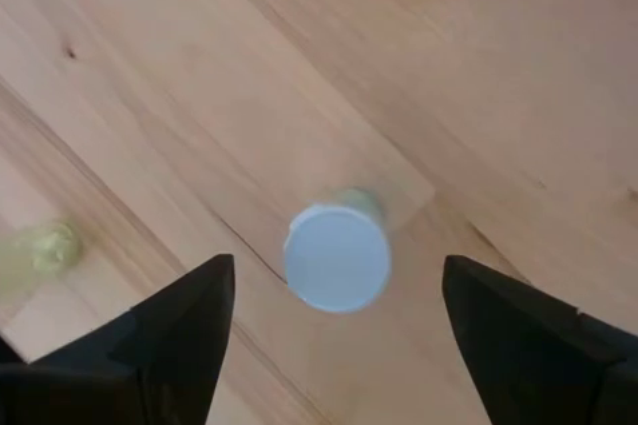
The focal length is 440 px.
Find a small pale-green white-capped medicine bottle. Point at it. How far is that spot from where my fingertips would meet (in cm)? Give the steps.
Where the fingertips would meet: at (346, 270), depth ≈ 10.9 cm
Small pale-green white-capped medicine bottle: at (337, 255), depth ≈ 10.6 cm
Forward = object depth - fingertip depth = 10.6 - 10.9 = -0.3 cm
Right of the fingertips ≈ -0.2 cm
Down from the fingertips ≈ -0.4 cm
Straight-line distance = sqrt(forward^2 + right^2 + down^2) = sqrt((-0.3)^2 + (-0.2)^2 + (-0.4)^2) = 0.5 cm
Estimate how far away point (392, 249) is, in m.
0.165
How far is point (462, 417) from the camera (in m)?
0.170
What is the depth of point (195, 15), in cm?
16.6
